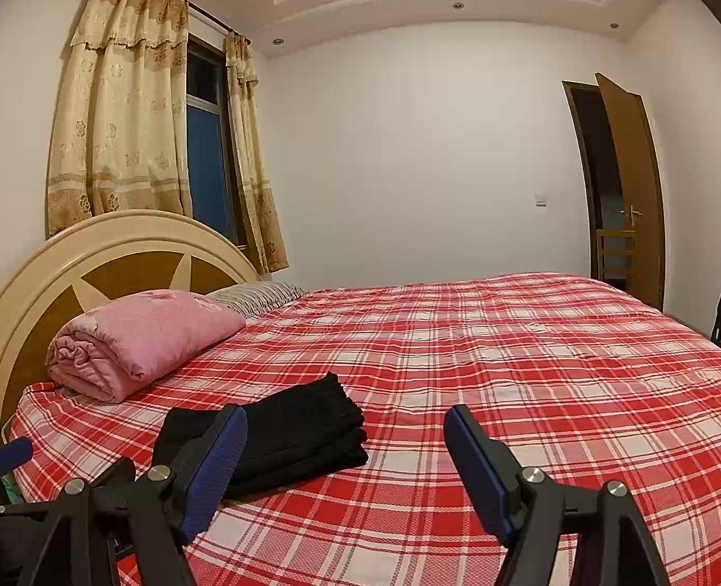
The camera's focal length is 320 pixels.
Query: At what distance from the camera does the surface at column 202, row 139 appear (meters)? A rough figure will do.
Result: 1.61 m
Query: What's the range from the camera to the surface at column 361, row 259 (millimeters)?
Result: 2393 mm
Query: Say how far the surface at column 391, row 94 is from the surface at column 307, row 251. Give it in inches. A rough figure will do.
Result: 57 in
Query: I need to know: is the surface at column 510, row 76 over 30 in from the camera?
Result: Yep
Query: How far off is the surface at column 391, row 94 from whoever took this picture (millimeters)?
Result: 2157 mm
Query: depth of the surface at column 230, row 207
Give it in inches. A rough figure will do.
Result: 74 in
